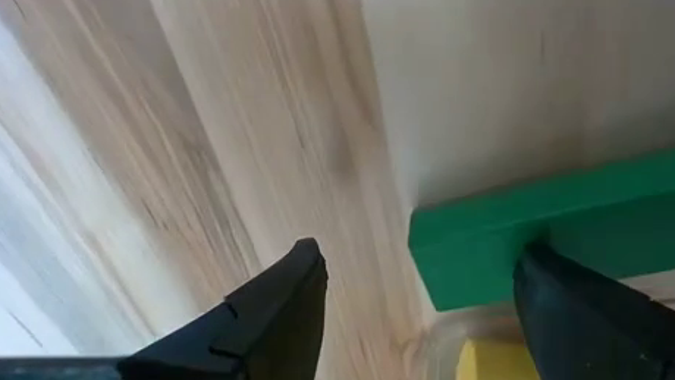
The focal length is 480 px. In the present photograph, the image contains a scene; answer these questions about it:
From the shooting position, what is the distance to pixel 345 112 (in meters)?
0.097

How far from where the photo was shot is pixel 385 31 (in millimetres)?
85

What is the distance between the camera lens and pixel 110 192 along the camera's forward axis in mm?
121

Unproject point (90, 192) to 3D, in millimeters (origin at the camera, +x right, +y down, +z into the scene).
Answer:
(-61, 1, 122)

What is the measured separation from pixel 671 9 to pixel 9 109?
5.28 inches

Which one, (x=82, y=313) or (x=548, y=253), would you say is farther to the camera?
(x=82, y=313)

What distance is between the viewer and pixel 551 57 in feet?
0.271

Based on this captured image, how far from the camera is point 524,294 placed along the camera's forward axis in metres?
0.097

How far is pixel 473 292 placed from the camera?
0.357ft

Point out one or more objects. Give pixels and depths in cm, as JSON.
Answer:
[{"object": "green bar", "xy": [592, 220], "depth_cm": 9.2}]

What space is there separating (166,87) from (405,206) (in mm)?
57

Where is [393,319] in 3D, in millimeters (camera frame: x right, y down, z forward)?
(16, 36, 132)

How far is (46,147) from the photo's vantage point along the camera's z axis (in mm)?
116

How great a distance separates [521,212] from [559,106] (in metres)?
0.023

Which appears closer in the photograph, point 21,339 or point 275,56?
point 275,56

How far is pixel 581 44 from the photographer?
3.16 inches

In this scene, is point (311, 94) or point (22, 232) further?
point (22, 232)

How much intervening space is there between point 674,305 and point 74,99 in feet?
0.489
